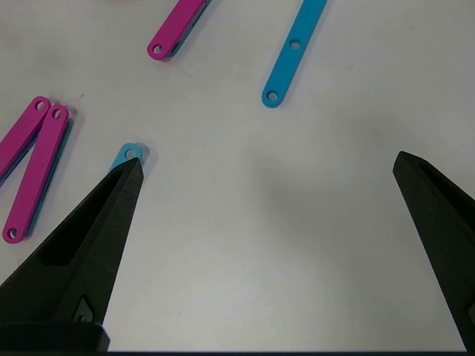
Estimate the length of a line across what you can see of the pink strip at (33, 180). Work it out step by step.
Real size ≈ 12.8 cm
Opposite edges: (11, 243), (61, 105)
Size in the image = √((61 - 11)² + (243 - 105)²) = 147 px
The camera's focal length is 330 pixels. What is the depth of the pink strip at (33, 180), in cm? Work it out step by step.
Distance from the camera = focal length × real size / size in the image = 330 × 12.8 / 147 = 28.7 cm
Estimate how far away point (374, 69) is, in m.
0.277
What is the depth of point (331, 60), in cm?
28.3
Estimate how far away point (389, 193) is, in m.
0.259
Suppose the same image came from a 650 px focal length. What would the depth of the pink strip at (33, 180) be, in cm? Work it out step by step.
Distance from the camera = focal length × real size / size in the image = 650 × 12.8 / 147 = 56.6 cm
